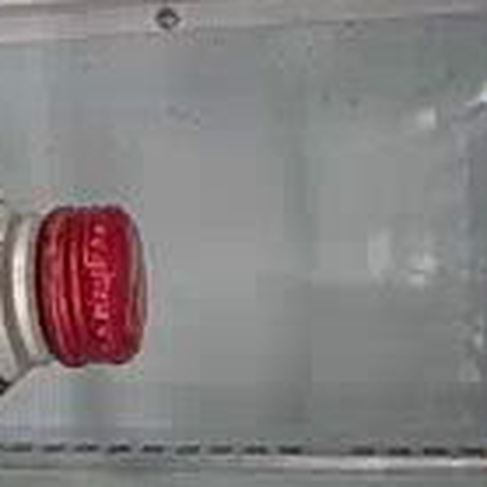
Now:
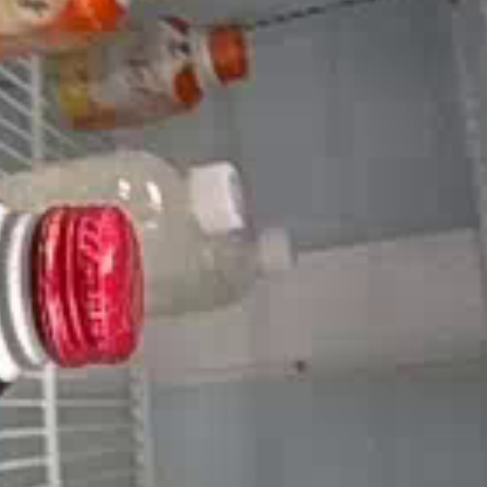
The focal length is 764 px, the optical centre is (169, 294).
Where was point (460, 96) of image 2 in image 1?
out of view
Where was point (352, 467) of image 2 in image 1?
[247, 201]
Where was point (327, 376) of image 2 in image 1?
[216, 31]
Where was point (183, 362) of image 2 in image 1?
out of view
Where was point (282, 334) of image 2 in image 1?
out of view
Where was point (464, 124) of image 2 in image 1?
out of view
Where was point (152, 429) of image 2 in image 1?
out of view
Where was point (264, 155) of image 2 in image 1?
out of view
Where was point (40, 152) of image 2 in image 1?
out of view
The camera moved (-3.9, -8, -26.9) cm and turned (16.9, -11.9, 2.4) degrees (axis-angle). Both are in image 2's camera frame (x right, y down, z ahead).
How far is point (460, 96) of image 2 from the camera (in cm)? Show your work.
Same point in image 1: out of view, so can't triangulate
Estimated depth ≈ 57.7 cm
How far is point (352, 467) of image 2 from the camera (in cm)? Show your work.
Same point in image 1: (247, 201)
Lens distortion: small
With the camera's turn undone = (247, 201) rotated by (-16.9, 11.9, -2.4) degrees = (416, 423)
Parallax in x = 416 - 352 = 64 px
Pixels from centre = 416 - 169 = 247 px
Depth = (focal length * move right - pixels from centre * move ahead) / parallax = (764 * (-3.9) - 247 * (-26.9)) / 64 = (-2979.6 - (-6644.3)) / 64 = 3664.7 / 64 = 57.3 cm
